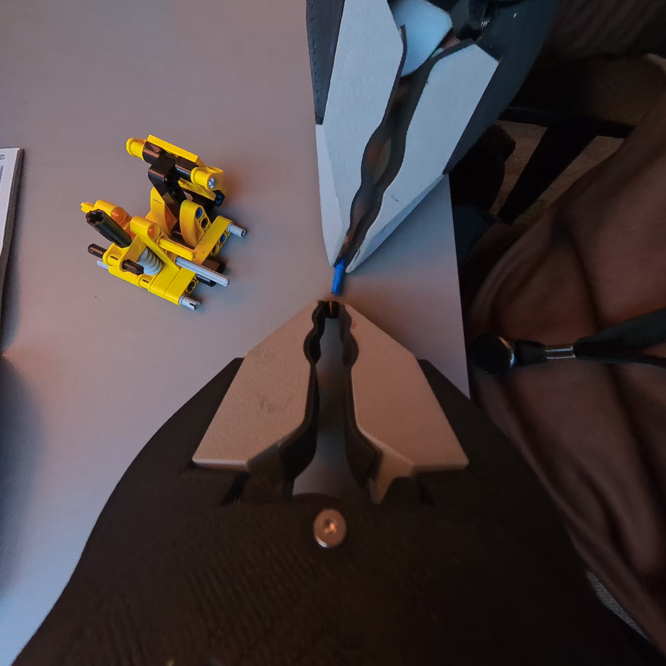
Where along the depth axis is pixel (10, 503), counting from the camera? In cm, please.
12.1 centimetres
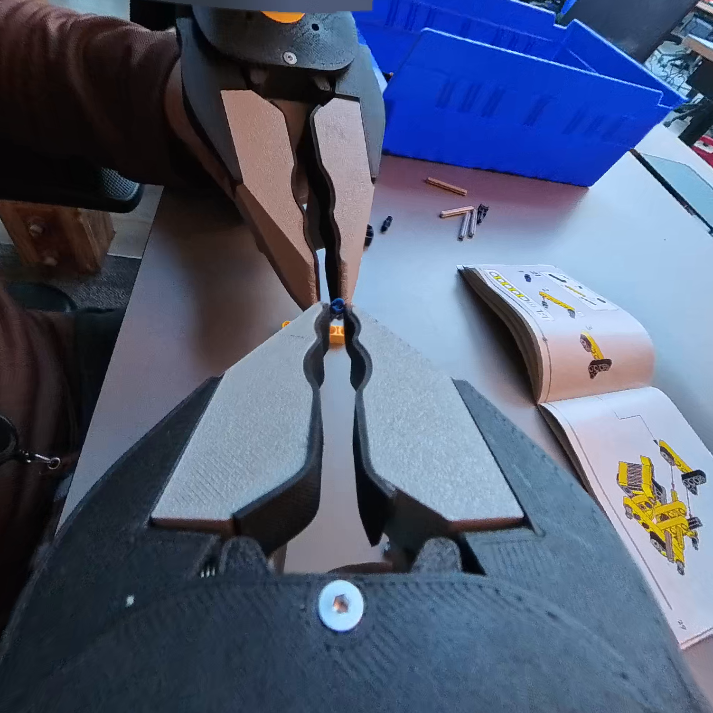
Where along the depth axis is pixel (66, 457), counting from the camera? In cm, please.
25.3 centimetres
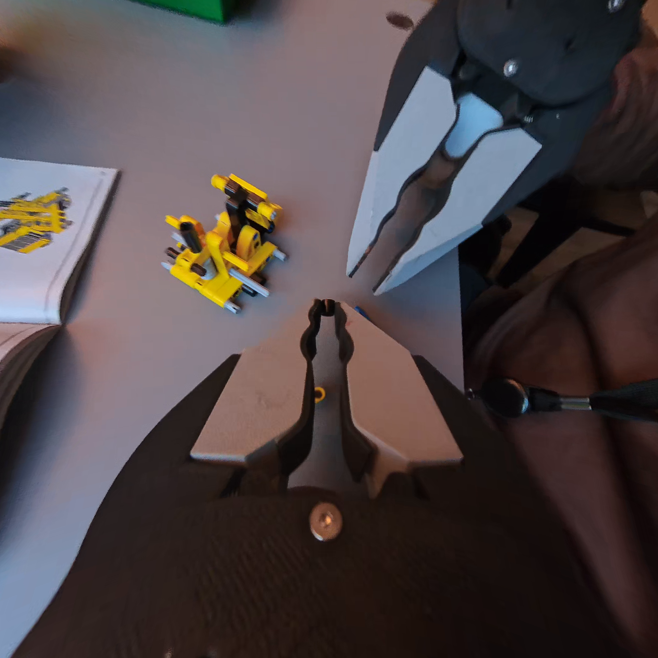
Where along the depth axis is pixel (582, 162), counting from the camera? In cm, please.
25.9 centimetres
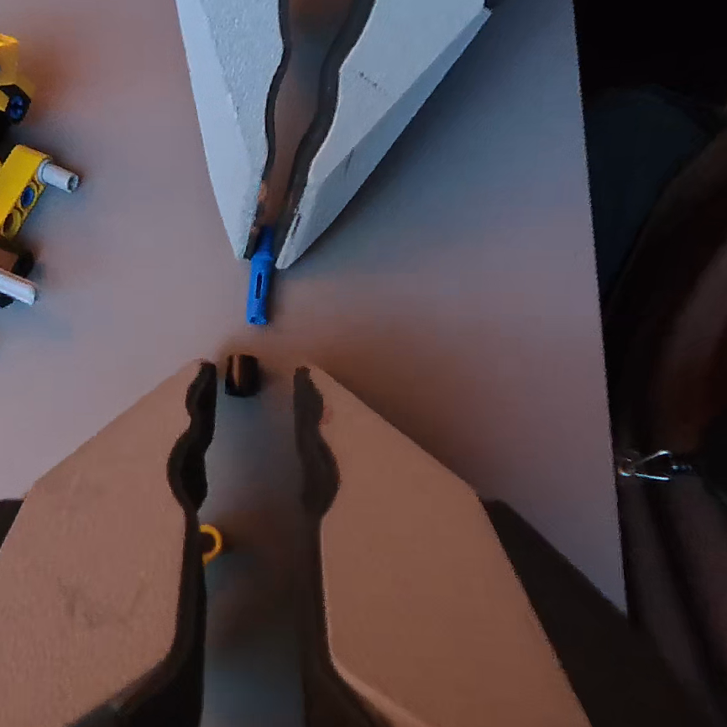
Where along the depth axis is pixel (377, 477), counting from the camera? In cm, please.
9.9 centimetres
